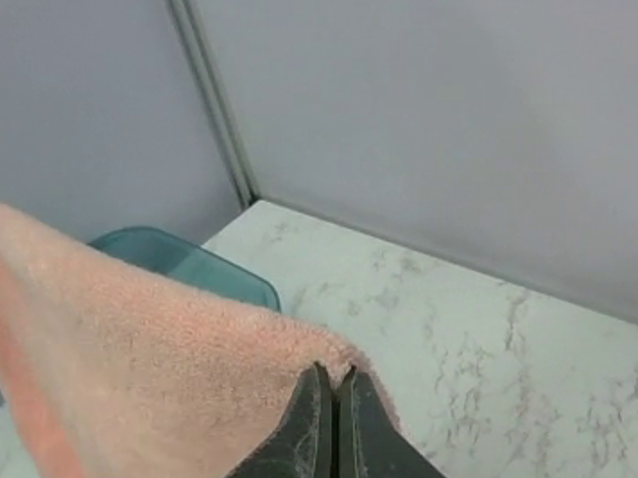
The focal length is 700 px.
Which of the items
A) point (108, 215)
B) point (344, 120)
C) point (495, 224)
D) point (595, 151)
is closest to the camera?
point (595, 151)

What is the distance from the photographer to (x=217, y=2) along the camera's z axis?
3.122 ft

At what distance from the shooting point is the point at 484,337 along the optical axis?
800 mm

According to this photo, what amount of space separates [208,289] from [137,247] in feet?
0.463

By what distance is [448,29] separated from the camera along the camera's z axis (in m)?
0.733

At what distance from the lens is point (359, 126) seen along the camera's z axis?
35.86 inches

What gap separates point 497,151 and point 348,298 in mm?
268

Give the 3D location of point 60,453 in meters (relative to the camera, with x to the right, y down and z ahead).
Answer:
(-0.125, 0.104, 0.336)

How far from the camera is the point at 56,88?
912mm

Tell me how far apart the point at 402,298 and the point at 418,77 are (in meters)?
0.270

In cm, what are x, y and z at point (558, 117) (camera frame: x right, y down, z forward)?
(24.0, -12.2, 70.2)

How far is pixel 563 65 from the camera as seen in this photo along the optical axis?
667 mm

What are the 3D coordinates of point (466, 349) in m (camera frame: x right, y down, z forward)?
(0.170, 0.127, 0.791)

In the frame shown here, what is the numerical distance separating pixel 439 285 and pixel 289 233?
0.266 metres

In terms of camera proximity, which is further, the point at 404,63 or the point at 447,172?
the point at 447,172

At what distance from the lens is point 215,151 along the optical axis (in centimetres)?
113.3

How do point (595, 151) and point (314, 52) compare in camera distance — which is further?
point (314, 52)

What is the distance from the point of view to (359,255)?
97.1 centimetres

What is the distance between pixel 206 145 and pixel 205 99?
76 mm

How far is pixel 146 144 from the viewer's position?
1033 millimetres

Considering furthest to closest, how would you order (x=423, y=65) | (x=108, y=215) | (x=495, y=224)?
(x=108, y=215), (x=495, y=224), (x=423, y=65)

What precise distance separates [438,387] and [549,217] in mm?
229

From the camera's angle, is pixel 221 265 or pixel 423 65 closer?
pixel 423 65
